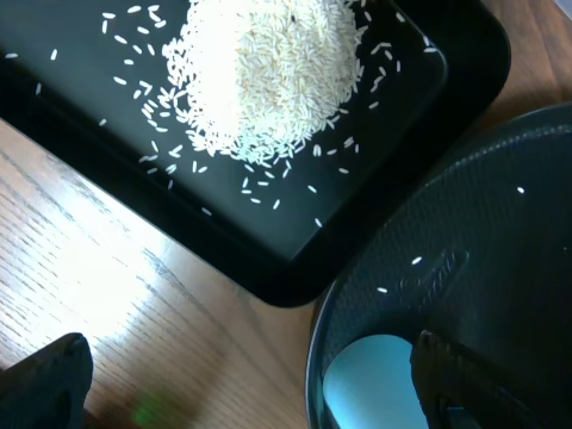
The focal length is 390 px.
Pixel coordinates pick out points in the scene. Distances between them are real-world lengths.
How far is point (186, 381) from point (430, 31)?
27.5cm

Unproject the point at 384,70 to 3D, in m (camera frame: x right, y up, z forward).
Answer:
(0.057, 0.084, 0.233)

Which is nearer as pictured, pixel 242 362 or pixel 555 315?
pixel 242 362

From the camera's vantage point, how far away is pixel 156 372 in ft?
0.863

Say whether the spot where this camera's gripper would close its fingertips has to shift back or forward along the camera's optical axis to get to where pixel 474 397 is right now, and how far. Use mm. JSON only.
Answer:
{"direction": "back", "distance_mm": 20}

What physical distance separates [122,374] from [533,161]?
0.310 meters

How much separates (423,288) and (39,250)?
9.99 inches

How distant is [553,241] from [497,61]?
0.147 metres

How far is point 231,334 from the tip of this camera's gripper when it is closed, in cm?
18.0

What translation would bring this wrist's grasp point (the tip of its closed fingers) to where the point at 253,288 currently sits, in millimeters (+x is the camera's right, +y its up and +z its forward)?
(-10, -8, 123)

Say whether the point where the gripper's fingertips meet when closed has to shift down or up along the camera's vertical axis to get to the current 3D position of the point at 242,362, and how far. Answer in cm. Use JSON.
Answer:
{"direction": "down", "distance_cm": 7.1}

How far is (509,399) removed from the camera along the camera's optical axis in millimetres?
66

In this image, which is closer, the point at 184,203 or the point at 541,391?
the point at 184,203

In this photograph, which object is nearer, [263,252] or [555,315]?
[263,252]

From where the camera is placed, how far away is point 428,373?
9.2 cm

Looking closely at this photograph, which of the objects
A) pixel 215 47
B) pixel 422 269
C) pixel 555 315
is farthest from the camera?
pixel 555 315

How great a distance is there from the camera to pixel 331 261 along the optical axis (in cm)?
23.1

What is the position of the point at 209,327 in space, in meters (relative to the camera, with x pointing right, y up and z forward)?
(-0.053, -0.077, 0.261)

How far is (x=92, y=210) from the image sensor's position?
0.226m

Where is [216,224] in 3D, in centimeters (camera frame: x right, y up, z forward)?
(-4.4, -0.6, 24.0)

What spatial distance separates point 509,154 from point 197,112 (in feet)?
0.650

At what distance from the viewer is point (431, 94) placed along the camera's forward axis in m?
0.242

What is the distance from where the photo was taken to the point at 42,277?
0.232 meters

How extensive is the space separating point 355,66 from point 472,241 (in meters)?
0.142

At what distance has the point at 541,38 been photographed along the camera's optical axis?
0.248 metres

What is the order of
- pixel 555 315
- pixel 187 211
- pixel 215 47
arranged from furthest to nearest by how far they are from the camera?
pixel 555 315 → pixel 187 211 → pixel 215 47

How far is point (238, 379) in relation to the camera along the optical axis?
0.905 feet
